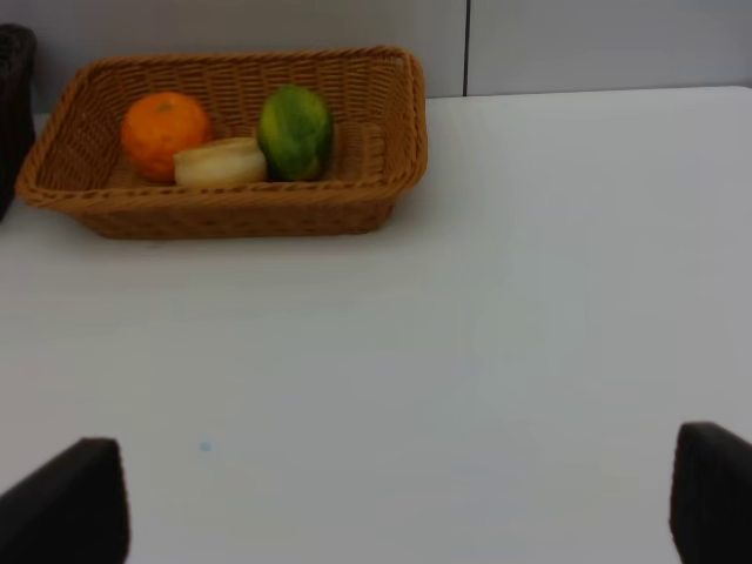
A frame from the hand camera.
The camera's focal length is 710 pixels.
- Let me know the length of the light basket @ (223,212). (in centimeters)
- Probably 30.1 cm.
